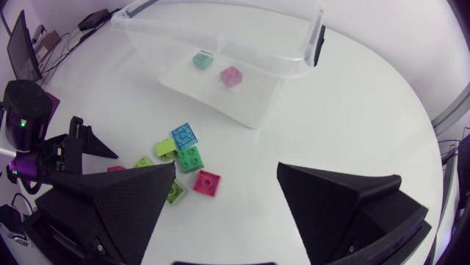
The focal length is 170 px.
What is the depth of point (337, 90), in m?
0.311
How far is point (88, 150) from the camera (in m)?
0.197
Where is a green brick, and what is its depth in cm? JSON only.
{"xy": [189, 160], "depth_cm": 23.7}
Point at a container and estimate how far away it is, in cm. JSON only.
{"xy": [255, 35], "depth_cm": 27.7}
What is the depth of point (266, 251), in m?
0.188
